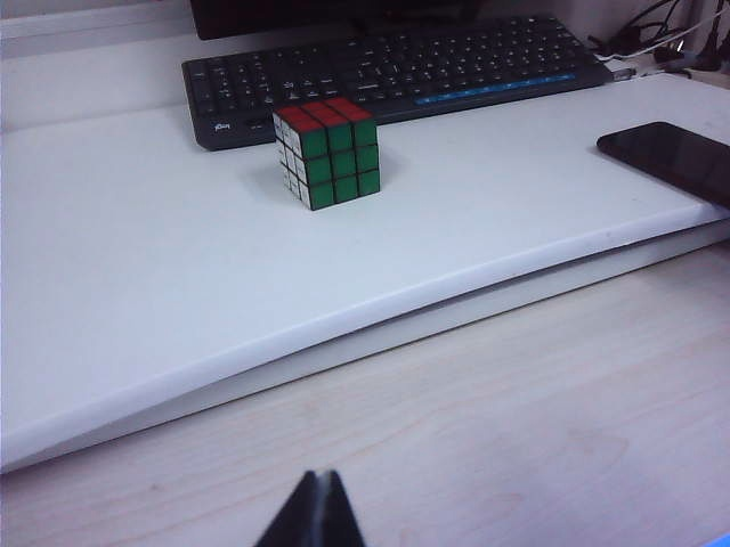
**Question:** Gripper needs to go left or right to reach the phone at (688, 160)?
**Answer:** The phone at (688, 160)? right.

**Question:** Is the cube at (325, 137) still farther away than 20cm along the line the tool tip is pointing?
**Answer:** yes

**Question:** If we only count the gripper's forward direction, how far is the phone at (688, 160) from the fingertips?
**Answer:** Around 31.1cm to go.

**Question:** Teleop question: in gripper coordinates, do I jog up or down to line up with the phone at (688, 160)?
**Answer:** Move down.

